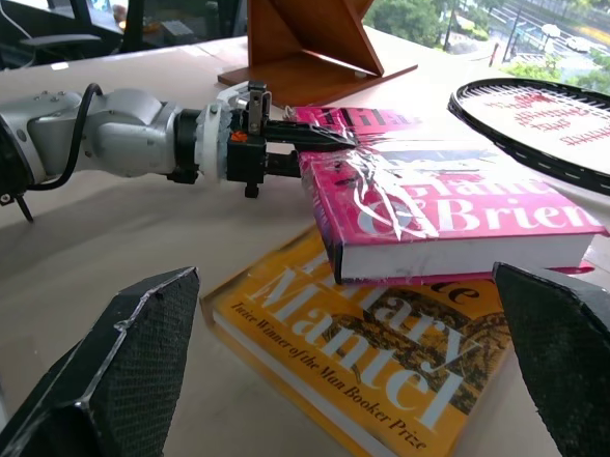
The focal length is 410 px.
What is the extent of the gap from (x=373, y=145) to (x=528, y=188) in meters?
0.114

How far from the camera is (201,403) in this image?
0.214 meters

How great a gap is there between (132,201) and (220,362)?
0.185m

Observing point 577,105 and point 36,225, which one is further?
point 577,105

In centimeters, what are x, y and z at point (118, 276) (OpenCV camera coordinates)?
(-13.1, 3.4, 28.7)

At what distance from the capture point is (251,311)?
23.5 centimetres

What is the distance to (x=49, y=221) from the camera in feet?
1.084

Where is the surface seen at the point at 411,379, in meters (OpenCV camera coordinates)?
(0.053, 0.076, 0.202)

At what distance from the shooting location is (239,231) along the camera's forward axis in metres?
0.328

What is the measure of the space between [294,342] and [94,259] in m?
0.172

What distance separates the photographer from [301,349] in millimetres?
215

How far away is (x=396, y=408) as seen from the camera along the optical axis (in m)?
0.190

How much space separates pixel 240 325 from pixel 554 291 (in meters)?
0.177

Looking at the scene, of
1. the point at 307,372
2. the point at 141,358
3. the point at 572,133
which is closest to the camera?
the point at 141,358

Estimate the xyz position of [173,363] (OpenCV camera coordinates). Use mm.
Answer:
(-27, 28, 85)

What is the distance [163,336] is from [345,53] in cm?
63.9

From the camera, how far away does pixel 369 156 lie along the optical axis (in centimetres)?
30.1

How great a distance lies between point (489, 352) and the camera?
21.8 centimetres

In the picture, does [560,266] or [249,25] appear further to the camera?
[249,25]

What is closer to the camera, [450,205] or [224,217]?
[450,205]

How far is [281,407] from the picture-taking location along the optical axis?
0.695ft

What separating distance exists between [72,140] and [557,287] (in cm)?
30.7

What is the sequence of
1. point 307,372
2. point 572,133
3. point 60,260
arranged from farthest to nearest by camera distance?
point 572,133 → point 60,260 → point 307,372
